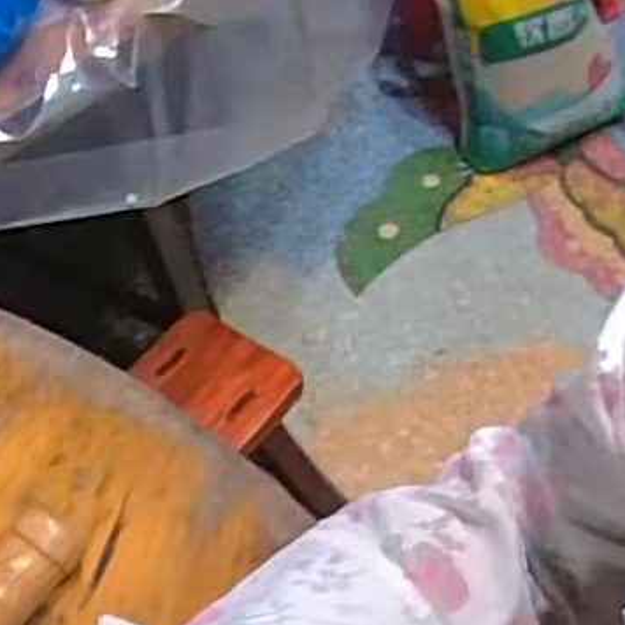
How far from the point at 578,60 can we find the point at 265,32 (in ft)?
2.524

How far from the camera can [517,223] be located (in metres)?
1.563

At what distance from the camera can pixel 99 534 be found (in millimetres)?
474

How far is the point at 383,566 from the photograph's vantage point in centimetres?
38.4

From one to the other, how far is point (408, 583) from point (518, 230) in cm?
122.5

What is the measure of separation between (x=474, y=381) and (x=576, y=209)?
1.135 ft

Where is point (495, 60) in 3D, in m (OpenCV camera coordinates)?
(0.264, -0.363, 1.498)

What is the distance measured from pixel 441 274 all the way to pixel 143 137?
83.4 centimetres

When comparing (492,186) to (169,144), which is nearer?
(169,144)

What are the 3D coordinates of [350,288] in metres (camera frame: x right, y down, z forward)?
(0.054, -0.034, 1.514)

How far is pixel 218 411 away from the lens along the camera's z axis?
1.075m

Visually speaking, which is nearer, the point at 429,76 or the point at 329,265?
the point at 329,265

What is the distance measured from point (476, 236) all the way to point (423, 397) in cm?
29.7

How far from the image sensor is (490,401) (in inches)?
54.24

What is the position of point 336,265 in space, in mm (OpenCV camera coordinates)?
(35, -68, 1537)

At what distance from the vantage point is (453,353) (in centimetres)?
142.6

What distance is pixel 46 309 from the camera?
1453mm

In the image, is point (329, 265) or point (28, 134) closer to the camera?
point (28, 134)

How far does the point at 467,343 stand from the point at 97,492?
0.996m

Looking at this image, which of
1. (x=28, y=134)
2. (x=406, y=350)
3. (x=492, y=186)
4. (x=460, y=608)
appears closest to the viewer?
(x=460, y=608)

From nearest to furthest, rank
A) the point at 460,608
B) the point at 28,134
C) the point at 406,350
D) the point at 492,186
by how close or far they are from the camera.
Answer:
the point at 460,608, the point at 28,134, the point at 406,350, the point at 492,186

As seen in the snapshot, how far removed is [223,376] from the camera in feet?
3.596

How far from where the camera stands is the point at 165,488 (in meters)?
0.483
